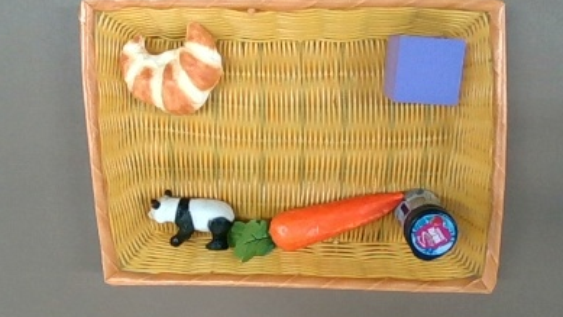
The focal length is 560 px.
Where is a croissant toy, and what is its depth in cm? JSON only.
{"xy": [177, 78], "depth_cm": 54.5}
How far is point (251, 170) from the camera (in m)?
0.60
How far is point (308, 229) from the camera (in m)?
0.58
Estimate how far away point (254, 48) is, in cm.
58.0
